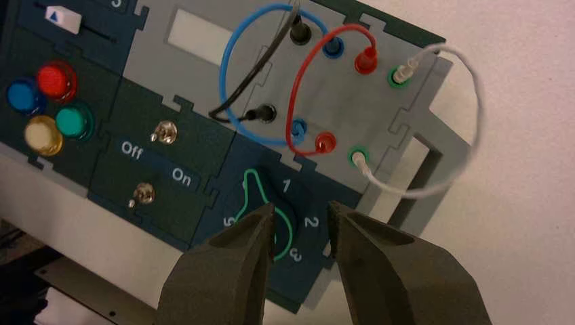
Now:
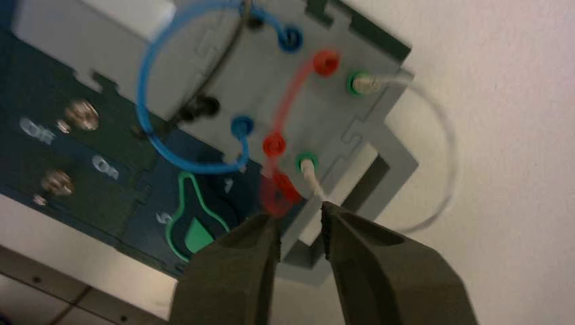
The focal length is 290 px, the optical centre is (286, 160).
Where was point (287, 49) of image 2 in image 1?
[331, 56]
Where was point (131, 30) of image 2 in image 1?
[204, 59]
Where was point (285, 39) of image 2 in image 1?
[329, 48]
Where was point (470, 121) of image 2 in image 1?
[528, 117]
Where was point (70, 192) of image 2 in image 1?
[152, 201]
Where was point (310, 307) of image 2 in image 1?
out of view
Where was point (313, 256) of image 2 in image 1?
hidden
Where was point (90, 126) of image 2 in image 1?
[170, 141]
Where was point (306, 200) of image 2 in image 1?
[361, 194]
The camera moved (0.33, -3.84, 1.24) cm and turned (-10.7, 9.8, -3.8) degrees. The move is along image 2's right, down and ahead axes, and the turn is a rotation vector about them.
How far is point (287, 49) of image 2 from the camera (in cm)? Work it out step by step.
Same point in image 1: (331, 56)
Lens distortion: small
Without the rotation = (331, 56) rotated by (10.7, -9.8, 3.8) degrees = (292, -6)
Shift in y = -6 - 49 = -55 px
Pixels from centre = -6 - 160 = -166 px
Depth = (focal length · move down - pixels from centre · move ahead) / shift = (290 · (-3.84) - (-166) · 1.24) / (-55) = (-1113.6 - (-205.84)) / (-55) = -907.76 / (-55) = 16.5 cm
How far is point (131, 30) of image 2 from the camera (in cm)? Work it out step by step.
Same point in image 1: (204, 59)
Lens distortion: small
Without the rotation = (204, 59) rotated by (10.7, -9.8, 3.8) degrees = (146, -25)
Shift in y = -25 - 30 = -55 px
Pixels from centre = -25 - 160 = -185 px
Depth = (focal length · move down - pixels from centre · move ahead) / shift = (290 · (-3.84) - (-185) · 1.24) / (-55) = (-1113.6 - (-229.4)) / (-55) = -884.2 / (-55) = 16.1 cm
